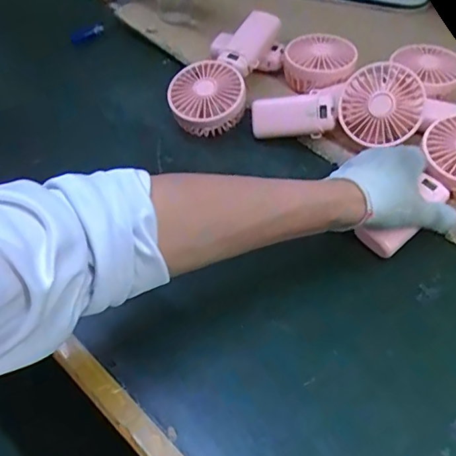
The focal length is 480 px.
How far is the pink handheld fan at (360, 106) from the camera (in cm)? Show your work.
Opposite edges: (251, 104), (423, 104)
Physical span ~ 18.2 cm
Span in pixels = 423 - 251 = 172 px
Depth = focal length * physical span / span in pixels = 480 * 18.2 / 172 = 50.8 cm
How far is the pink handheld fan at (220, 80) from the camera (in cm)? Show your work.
Opposite edges: (172, 112), (281, 23)
Physical span ~ 16.2 cm
Span in pixels = sqrt((281 - 172)**2 + (112 - 23)**2) = 141 px
Depth = focal length * physical span / span in pixels = 480 * 16.2 / 141 = 55.1 cm
